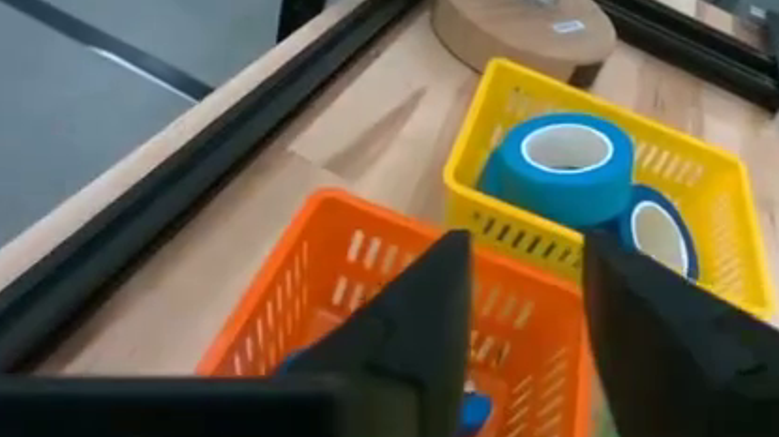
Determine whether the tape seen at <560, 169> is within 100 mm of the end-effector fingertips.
no
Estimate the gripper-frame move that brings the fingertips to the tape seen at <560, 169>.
right: 28 mm, down: 49 mm, forward: 162 mm
